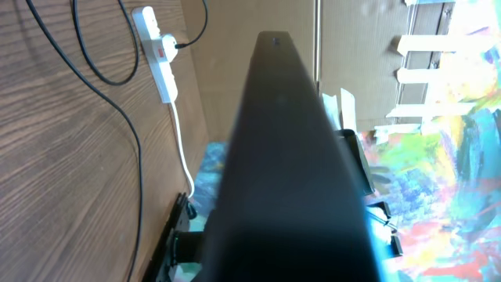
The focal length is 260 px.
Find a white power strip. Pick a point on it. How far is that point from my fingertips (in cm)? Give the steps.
Where the fingertips would meet: at (248, 231), depth ≈ 9.5 cm
White power strip: at (160, 52), depth ≈ 52.7 cm
Forward = object depth − fingertip depth = 52.7 − 9.5 = 43.2 cm
Right of the fingertips ≈ -18.6 cm
Down from the fingertips ≈ -22.0 cm
Distance = √(forward² + right² + down²) = √(43.2² + (-18.6)² + (-22.0)²) = 51.9 cm
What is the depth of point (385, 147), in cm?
107.2
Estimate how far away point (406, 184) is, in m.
1.169
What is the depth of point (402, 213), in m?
1.258
